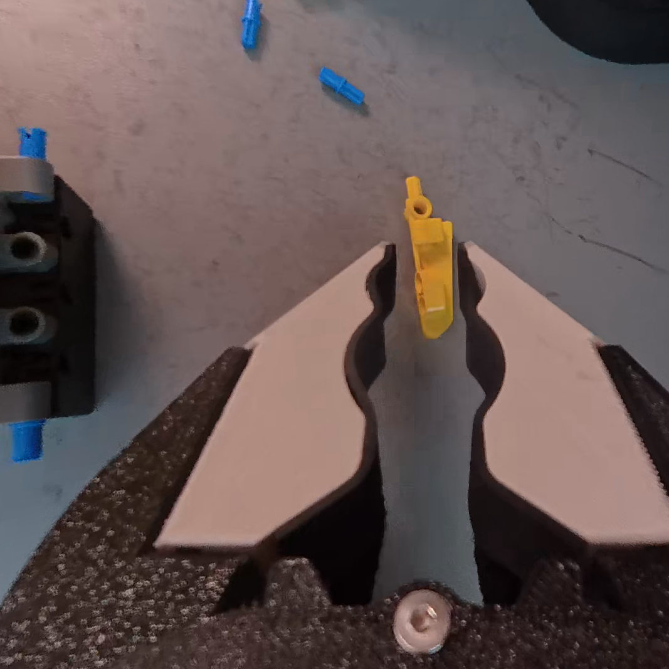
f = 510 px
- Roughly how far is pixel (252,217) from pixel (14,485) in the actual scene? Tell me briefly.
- In the real scene, pixel (252,217) and pixel (14,485) are separated by 9.2 centimetres, point to point.
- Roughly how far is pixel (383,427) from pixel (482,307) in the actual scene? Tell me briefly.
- In the real scene, pixel (383,427) and pixel (482,307) are separated by 7.0 centimetres, point to point.
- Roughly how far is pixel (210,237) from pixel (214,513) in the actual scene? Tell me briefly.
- In the real scene, pixel (210,237) and pixel (214,513) are separated by 10.5 centimetres, point to point.
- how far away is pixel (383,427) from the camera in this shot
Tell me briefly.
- From the viewpoint of this photo, pixel (383,427) is 16.1 centimetres away.
